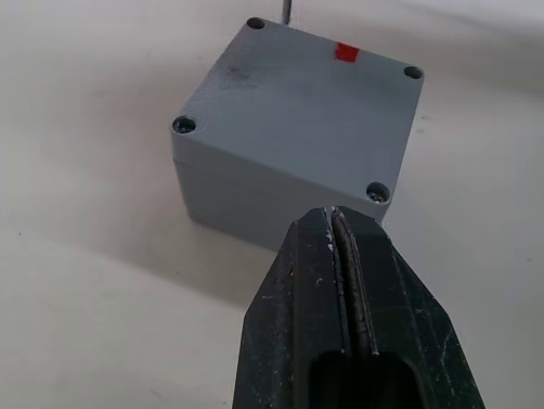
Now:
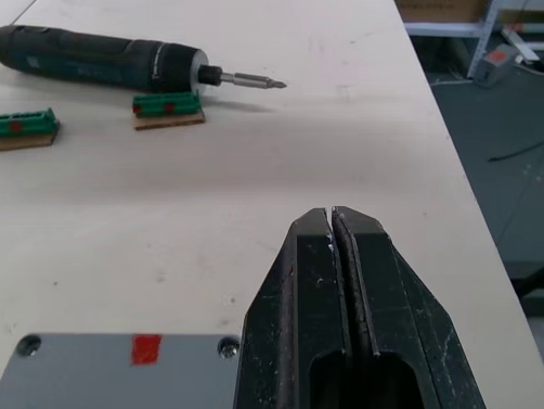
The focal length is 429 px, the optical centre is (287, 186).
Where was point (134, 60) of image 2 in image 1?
out of view
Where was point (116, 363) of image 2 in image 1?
[323, 54]
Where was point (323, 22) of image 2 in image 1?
out of view
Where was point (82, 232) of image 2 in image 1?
[266, 7]
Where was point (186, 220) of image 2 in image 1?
[355, 26]
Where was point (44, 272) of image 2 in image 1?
[232, 24]
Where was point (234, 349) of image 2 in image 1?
[418, 77]
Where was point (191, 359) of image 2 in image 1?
[382, 70]
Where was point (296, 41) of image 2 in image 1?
out of view
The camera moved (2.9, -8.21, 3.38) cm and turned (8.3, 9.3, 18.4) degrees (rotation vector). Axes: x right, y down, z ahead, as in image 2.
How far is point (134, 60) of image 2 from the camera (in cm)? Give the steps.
Same point in image 1: out of view, so can't triangulate
Depth by eye ≈ 30.8 cm
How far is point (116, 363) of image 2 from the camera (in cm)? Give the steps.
Same point in image 1: (323, 54)
Lens distortion: small
With the camera's turn undone = (323, 54) rotated by (-8.3, -9.3, -18.4) degrees = (222, 125)
Shift in y = 125 − 363 = -238 px
Pixels from centre = 125 − 186 = -61 px
Depth = (focal length × move down − pixels from centre × move ahead) ÷ shift = (429 × (-8.21) − (-61) × 3.38) ÷ (-238) = (-3522.09 − (-206.18)) ÷ (-238) = -3315.91 ÷ (-238) = 13.9 cm
